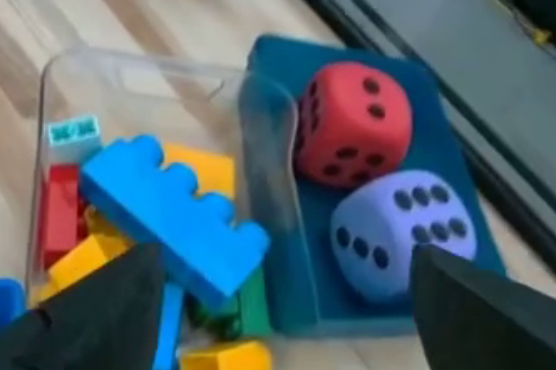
Operator: Guess how far the red die at (355, 129) is from the lens. Answer in cm.
Robot: roughly 43.1 centimeters
Operator: Where's the yellow brick at (213, 166) relative to the claw, left or right?
Robot: left
Operator: how much to nudge the hand left or right for the red die at (355, 129)
Answer in cm.
Robot: right by 8.2 centimeters
Operator: what depth is the yellow brick at (213, 166) at
Answer in cm.
Robot: roughly 41.8 centimeters
